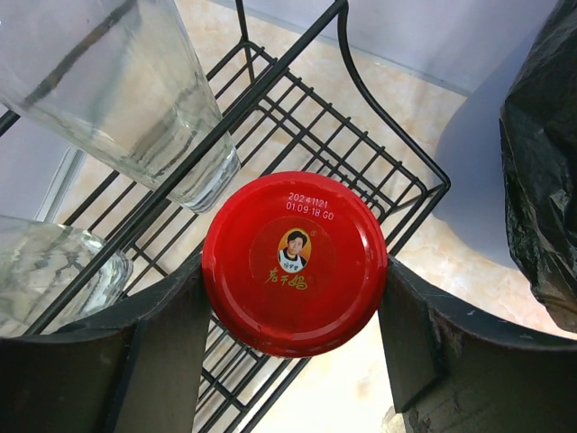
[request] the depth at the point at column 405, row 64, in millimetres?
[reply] 443
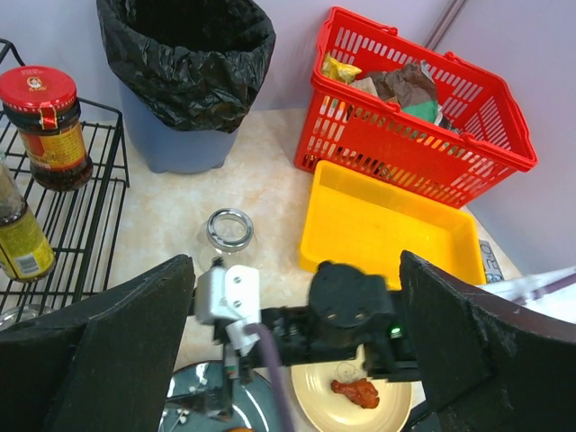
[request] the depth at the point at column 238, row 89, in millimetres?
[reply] 468
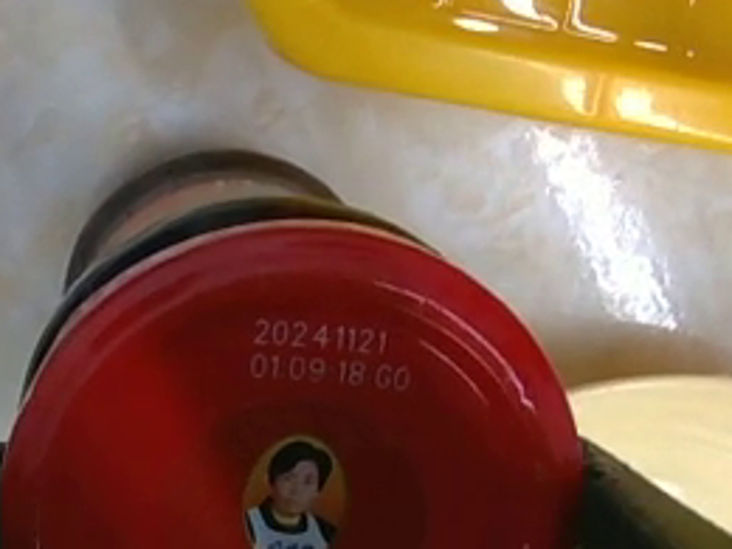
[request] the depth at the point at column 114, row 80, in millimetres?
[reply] 236
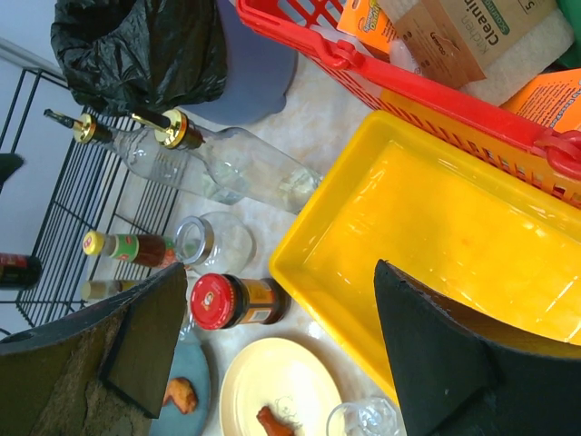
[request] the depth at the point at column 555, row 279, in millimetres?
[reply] 350
